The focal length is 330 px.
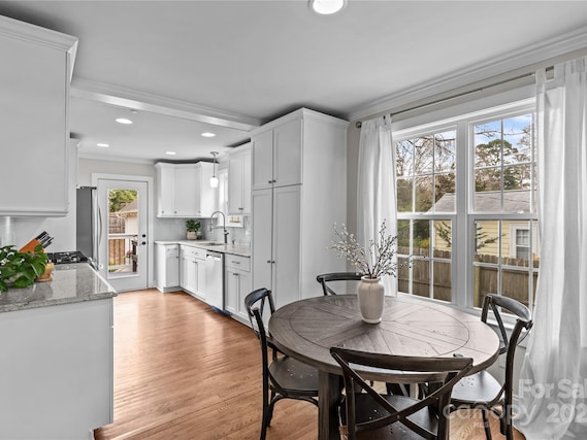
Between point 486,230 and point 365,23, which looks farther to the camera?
point 486,230

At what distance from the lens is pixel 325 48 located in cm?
219

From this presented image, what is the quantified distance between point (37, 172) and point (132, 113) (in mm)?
1934

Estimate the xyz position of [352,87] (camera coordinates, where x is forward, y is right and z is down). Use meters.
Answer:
(2.82, 0.50, -1.14)

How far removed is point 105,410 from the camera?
196cm

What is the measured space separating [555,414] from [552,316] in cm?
57

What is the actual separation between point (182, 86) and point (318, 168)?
1.43 metres

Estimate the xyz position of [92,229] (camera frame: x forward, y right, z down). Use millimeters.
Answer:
(4587, -2799, 128)

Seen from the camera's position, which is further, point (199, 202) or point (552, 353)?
point (199, 202)

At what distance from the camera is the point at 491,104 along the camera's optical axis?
2.38 metres

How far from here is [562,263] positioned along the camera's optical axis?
1988 mm

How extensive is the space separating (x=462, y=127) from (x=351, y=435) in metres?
2.41

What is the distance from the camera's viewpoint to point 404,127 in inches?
117

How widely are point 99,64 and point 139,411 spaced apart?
2492mm

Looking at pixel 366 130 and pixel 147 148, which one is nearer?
pixel 366 130

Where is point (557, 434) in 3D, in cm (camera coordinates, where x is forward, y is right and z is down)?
(189, 153, 124)

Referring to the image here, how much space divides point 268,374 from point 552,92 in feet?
7.96

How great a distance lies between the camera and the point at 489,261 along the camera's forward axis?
2548mm

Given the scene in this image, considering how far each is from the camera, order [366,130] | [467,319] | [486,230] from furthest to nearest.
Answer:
[366,130], [486,230], [467,319]

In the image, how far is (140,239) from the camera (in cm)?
626

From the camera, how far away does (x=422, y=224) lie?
2.98 meters

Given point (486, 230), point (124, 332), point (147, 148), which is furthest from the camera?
point (147, 148)

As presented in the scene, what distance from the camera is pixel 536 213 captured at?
2.27 metres
